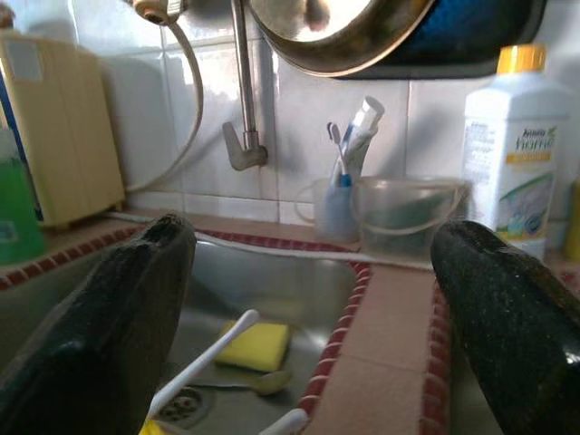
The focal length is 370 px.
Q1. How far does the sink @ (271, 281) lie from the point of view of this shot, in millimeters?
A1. approx. 514 millimeters

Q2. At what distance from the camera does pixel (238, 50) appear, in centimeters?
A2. approx. 50.2 centimeters

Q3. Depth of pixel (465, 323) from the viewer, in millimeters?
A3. approx. 84 millimeters

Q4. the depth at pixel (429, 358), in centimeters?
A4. approx. 27.4 centimeters

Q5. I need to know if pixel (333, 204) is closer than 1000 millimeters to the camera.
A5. yep

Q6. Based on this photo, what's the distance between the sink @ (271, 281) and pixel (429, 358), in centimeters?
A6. approx. 27.5 centimeters

